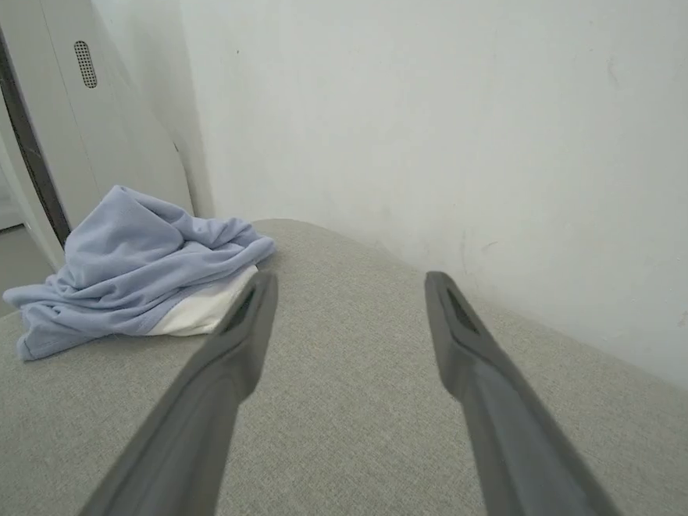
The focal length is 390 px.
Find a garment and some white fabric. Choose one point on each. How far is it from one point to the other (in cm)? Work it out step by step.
Garment: pixel (146, 253), depth ≈ 33.0 cm
White fabric: pixel (190, 319), depth ≈ 32.1 cm
Difference across the image ≈ 6.9 cm
Depth difference = 33.0 - 32.1 = 0.9 cm
Distance = √(difference across the image² + depth difference²) = √(6.9² + 0.9²) = 7.0 cm
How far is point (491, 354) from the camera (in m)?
0.077
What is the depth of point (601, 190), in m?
0.416
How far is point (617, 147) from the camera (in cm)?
39.3
